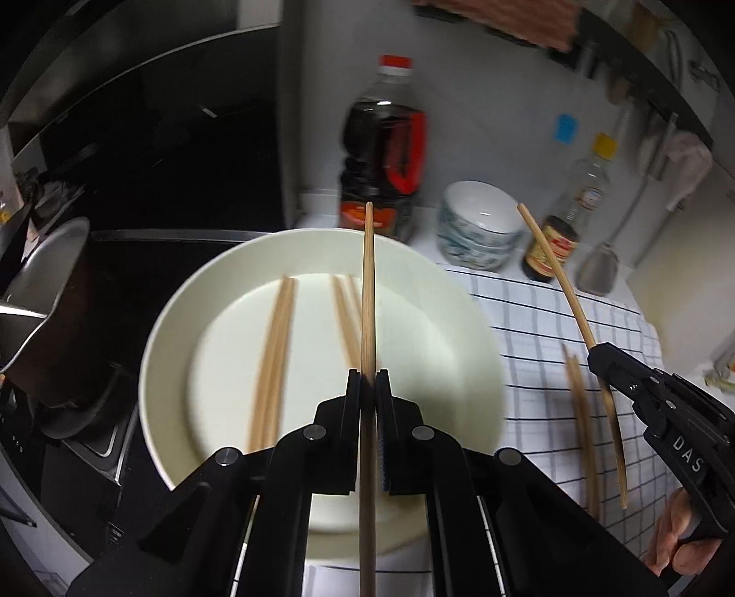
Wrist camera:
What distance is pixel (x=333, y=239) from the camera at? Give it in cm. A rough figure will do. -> About 29 cm.
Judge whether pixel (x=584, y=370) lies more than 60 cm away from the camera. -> No.
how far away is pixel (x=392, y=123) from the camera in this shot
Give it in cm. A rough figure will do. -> About 24 cm.
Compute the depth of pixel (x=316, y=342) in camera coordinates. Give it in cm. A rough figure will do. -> About 26 cm.
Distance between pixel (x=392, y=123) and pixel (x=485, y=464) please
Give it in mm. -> About 292 mm.
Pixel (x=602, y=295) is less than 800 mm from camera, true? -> Yes.
